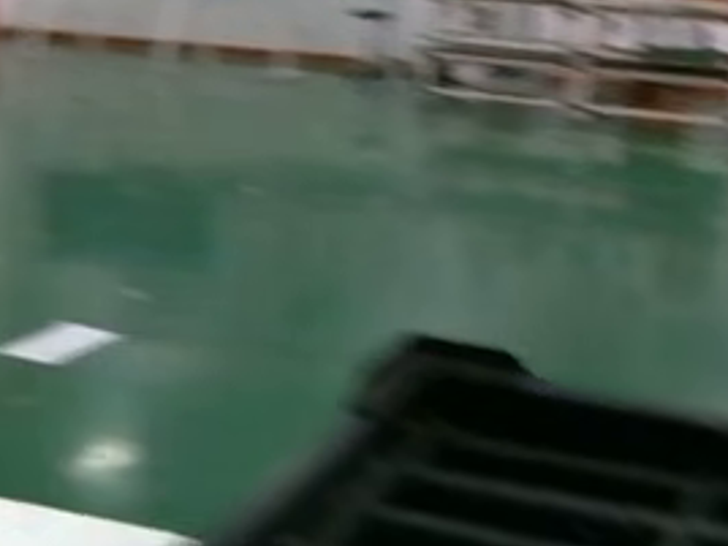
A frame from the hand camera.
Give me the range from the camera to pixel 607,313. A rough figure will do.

Depth: 3.4 m.

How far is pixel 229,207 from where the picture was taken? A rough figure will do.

I'd estimate 4.6 m.

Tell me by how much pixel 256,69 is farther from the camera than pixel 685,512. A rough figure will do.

Roughly 7.3 m.

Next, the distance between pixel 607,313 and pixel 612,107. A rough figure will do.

3.3 m

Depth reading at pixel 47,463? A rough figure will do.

Roughly 2.4 m from the viewpoint.

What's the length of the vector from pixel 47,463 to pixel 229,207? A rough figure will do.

Best guess: 2.3 m.

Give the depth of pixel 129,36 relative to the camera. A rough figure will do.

About 8.1 m.

